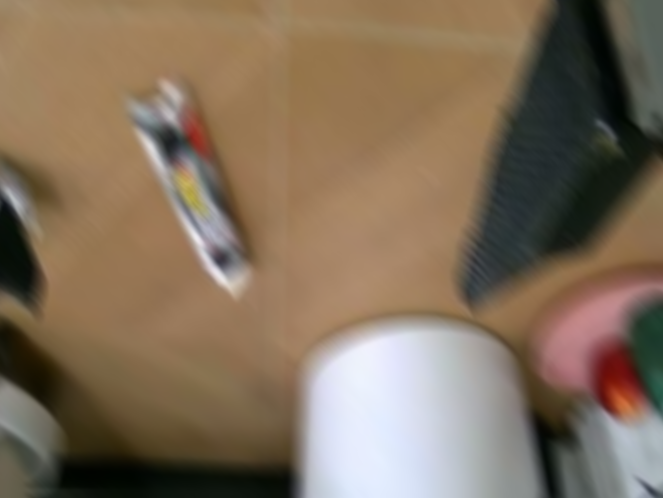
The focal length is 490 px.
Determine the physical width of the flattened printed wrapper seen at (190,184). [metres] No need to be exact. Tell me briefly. Just about 0.06 m.
